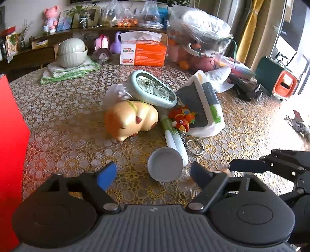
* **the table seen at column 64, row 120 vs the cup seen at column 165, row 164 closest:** cup
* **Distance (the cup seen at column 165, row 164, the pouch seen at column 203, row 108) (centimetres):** 10.6
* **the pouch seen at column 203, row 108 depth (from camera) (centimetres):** 20.6
